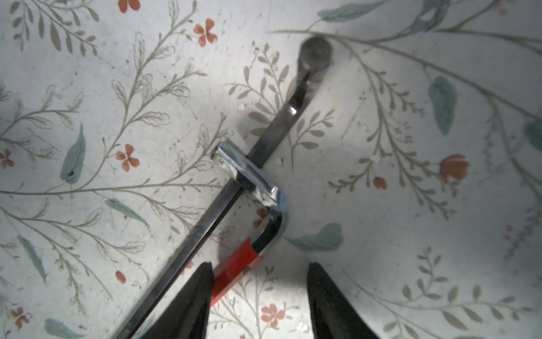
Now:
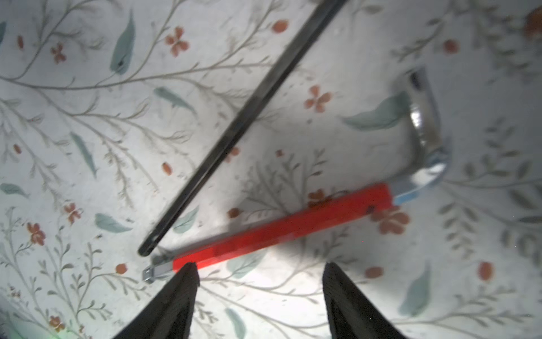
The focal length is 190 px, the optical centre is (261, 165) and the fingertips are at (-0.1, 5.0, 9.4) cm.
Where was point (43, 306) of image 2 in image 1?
out of view
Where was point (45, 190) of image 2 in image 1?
out of view
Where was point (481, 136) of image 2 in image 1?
[414, 261]
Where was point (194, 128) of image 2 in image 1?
[147, 240]
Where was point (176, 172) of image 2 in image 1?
[130, 281]
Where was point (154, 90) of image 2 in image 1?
[106, 201]
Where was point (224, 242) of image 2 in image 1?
out of view
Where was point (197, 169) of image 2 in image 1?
[152, 280]
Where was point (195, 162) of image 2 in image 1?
[149, 272]
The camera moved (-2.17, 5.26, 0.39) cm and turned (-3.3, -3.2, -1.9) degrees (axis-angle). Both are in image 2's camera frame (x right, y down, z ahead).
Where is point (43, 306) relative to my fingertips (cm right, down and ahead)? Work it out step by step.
Match in image 1: out of view, so can't triangulate
Depth ≈ 16.6 cm
Right of the camera ≈ -19.1 cm
Down from the camera ≈ 11.6 cm
From the fingertips = (right, down, depth) − fingertips = (-19.1, 11.6, 16.6) − (-0.1, 5.0, 9.4) = (-19.0, 6.6, 7.2) cm
If I closed now, would that point be between the fingertips? no
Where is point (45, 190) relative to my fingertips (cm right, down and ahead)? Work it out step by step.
Match in image 1: out of view, so can't triangulate
Depth ≈ 14.5 cm
Right of the camera = (x − centre x) × depth ÷ focal length = (45 − 261) × 14.5 ÷ 190 = -16.5 cm
Down from the camera = (y − centre y) × depth ÷ focal length = (190 − 165) × 14.5 ÷ 190 = 1.9 cm
From the fingertips = (right, down, depth) − fingertips = (-16.5, 1.9, 14.5) − (-0.1, 5.0, 9.4) = (-16.4, -3.1, 5.1) cm
If I closed now, would that point be between the fingertips? no
